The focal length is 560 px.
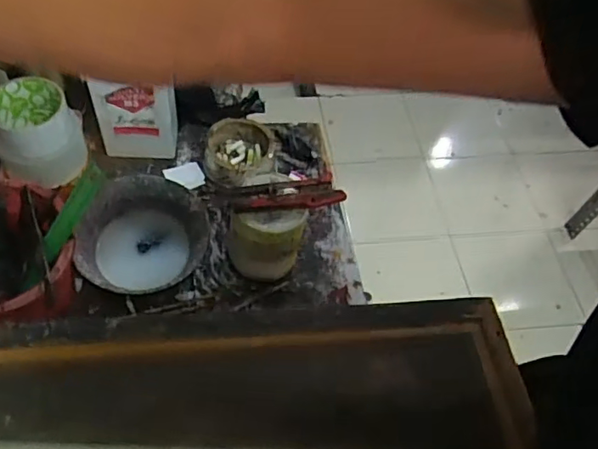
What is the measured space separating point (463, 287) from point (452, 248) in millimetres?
135

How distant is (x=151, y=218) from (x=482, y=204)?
4.111 feet

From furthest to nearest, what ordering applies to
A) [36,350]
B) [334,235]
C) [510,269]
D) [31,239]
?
[510,269] → [334,235] → [31,239] → [36,350]

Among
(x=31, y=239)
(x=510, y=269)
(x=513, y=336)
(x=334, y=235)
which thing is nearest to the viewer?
(x=31, y=239)

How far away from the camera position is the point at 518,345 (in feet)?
5.044

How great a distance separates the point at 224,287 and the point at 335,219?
17.9cm

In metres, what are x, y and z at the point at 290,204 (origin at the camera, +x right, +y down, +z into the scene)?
(-0.010, -0.021, 0.598)

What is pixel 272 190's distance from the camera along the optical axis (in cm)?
59.3

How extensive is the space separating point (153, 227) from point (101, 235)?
0.207ft

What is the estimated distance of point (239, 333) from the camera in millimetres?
484

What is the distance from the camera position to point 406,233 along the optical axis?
1.718 m

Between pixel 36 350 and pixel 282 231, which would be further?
pixel 282 231

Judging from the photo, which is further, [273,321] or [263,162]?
[263,162]

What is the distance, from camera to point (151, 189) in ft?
2.186

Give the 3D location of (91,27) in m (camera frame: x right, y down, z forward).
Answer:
(-0.072, -0.068, 0.190)

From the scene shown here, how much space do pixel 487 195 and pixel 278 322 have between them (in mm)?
1323

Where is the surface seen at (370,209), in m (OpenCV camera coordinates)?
(0.201, -0.041, 1.619)

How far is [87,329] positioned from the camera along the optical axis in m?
0.452

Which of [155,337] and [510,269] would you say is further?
[510,269]

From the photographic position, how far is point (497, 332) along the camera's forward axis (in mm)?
527

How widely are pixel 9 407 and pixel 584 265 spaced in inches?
68.87

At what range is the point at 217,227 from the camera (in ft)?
2.356

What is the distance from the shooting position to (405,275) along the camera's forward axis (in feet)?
5.703
